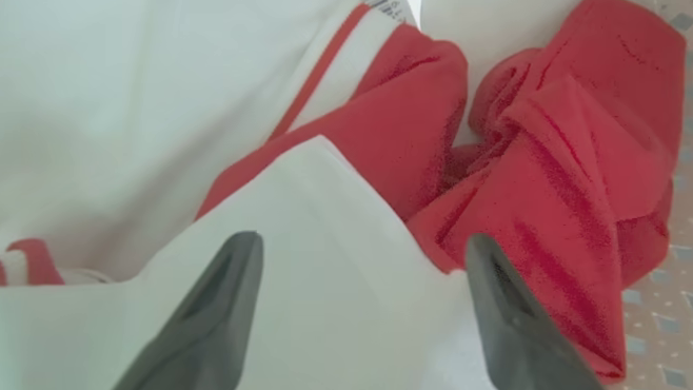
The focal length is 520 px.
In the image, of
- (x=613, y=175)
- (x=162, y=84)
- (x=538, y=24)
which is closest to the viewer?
(x=613, y=175)

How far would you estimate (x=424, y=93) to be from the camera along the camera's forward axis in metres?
0.147

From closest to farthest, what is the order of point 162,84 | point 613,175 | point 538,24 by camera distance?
1. point 613,175
2. point 162,84
3. point 538,24

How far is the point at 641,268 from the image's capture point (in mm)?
155

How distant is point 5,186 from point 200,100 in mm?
60

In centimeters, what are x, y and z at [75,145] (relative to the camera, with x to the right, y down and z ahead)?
(-7.8, -1.4, 14.7)

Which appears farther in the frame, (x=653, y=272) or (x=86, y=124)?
(x=653, y=272)

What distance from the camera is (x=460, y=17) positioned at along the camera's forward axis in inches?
6.69

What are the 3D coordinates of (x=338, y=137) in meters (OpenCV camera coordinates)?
(-0.002, -0.015, 0.140)

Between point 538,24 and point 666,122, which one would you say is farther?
point 538,24

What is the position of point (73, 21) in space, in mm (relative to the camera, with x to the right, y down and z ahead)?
(-75, -48, 141)

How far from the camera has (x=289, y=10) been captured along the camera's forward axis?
0.155 meters

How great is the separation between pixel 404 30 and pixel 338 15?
2.1 cm

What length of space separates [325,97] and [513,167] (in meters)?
0.057

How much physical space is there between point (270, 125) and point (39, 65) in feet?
0.212

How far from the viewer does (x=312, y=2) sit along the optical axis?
0.156m

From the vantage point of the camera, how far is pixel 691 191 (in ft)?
0.569

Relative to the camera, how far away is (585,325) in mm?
138

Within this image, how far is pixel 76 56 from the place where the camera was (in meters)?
0.143

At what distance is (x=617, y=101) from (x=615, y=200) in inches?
1.09

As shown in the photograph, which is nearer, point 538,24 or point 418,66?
point 418,66

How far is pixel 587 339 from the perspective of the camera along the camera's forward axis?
0.139 m

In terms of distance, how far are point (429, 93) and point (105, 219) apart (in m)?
0.101
